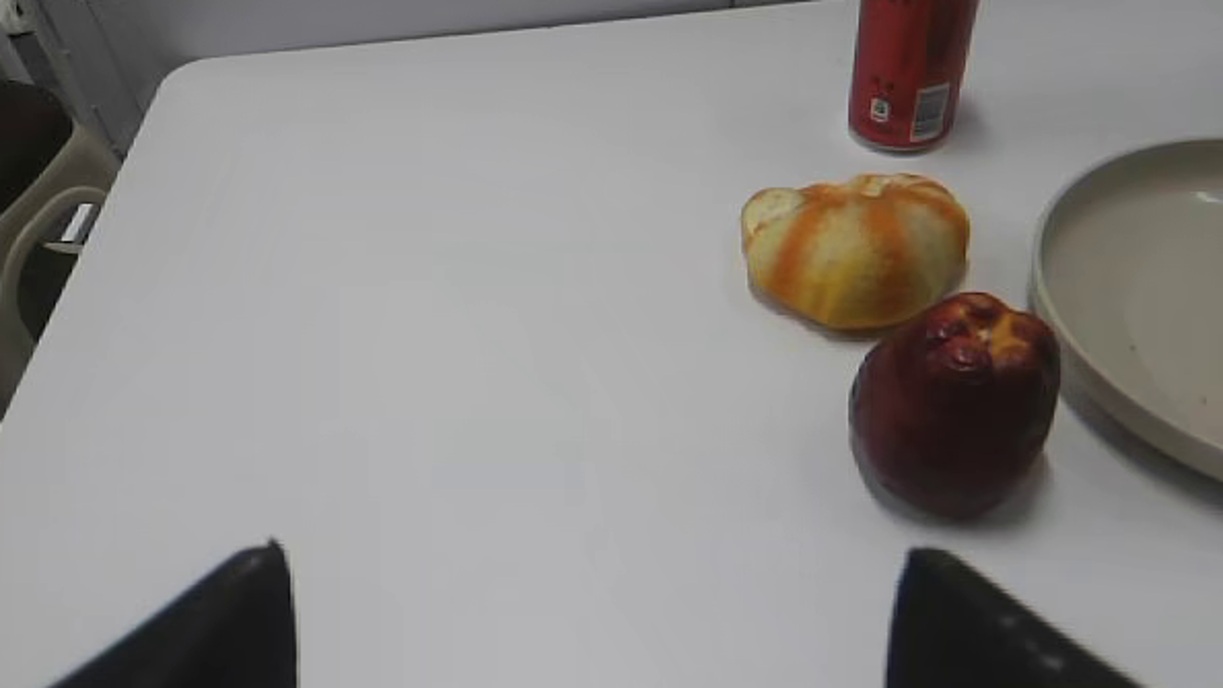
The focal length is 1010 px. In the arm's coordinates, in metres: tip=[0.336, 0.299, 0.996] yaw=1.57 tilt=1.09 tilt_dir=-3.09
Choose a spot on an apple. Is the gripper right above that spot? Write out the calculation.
Apple: pixel (954, 404)
Going straight down, the gripper lands: below the picture
Offset right in the picture ≈ 0.112 m
Offset up in the picture ≈ 0.163 m
Picture right, in the arm's axes = (cos(yaw), sin(yaw)) = (cos(1.57), sin(1.57)) = (0.001, 1.000)
Picture up, in the arm's axes = (-sin(yaw), cos(yaw)) = (-1.000, 0.001)
Move = offset right · picture right + offset up · picture up = 0.112 · (0.001, 1.000) + 0.163 · (-1.000, 0.001) = (-0.163, 0.112) m
Goal = tip + move = (0.336, 0.299) + (-0.163, 0.112) = (0.173, 0.411) m
Distance to move = √((-0.163)² + 0.112²) = 0.198 m
Lined up (within 0.02 m)? 0.198 ≥ 0.02, so no
